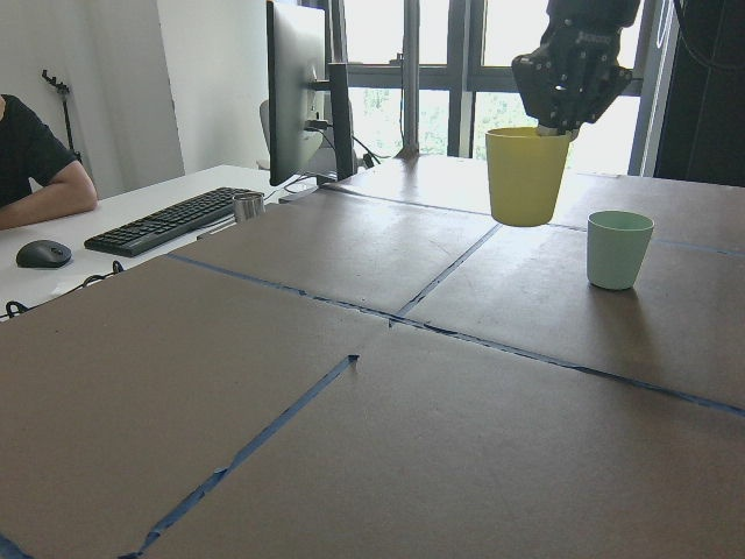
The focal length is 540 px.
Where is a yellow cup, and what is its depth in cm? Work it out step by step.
Position in the image: (526, 162)
Endpoints: (527, 128), (527, 226)
Apparent span = 226 − 128 = 98 px
Actual span ≈ 9.4 cm
Distance from the camera = focal length × actual span / apparent span = 540 × 9.4 / 98 = 51.8 cm
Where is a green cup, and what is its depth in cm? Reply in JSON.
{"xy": [619, 235], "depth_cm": 63.2}
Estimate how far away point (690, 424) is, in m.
0.445
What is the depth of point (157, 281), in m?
0.731
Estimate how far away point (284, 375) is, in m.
0.523
